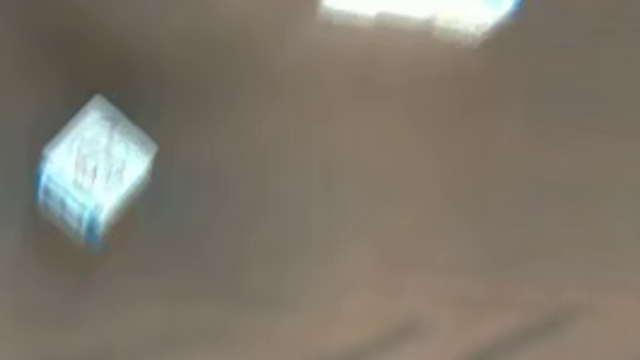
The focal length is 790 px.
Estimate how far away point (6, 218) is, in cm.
29.2
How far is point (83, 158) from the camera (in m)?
0.275
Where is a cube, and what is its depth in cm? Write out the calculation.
Pixel: (95, 167)
Opposite edges: (54, 140), (130, 199)
Apparent span = √((130 - 54)² + (199 - 140)²) = 96 px
Actual span ≈ 3.3 cm
Distance = focal length × actual span / apparent span = 790 × 3.3 / 96 = 27.2 cm
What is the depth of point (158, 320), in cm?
30.4
